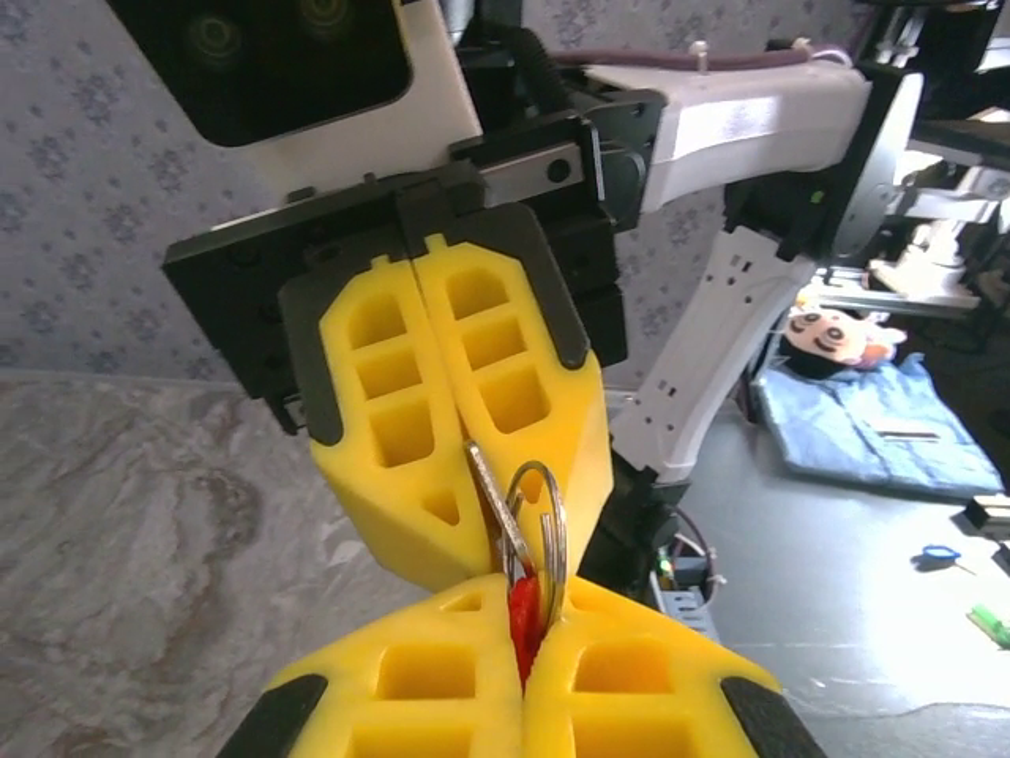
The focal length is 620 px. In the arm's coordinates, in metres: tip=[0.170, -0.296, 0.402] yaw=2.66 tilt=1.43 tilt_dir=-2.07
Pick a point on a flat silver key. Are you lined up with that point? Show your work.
Flat silver key: at (491, 493)
Where the gripper would land if it went straight down: (521, 613)
Offset right in the picture ~ -0.006 m
Offset up in the picture ~ 0.012 m
Picture right, in the arm's axes = (cos(yaw), sin(yaw)) = (cos(2.66), sin(2.66)) = (-0.886, 0.463)
Picture up, in the arm's axes = (-sin(yaw), cos(yaw)) = (-0.463, -0.886)
Move = offset right * picture right + offset up * picture up = -0.006 * (-0.886, 0.463) + 0.012 * (-0.463, -0.886) = (0.000, -0.013) m
Goal = tip + move = (0.170, -0.296) + (0.000, -0.013) = (0.170, -0.309) m
Length of the move = sqrt(0.000**2 + (-0.013)**2) = 0.013 m
Lined up (within 0.02 m)? 0.013 < 0.02, so yes
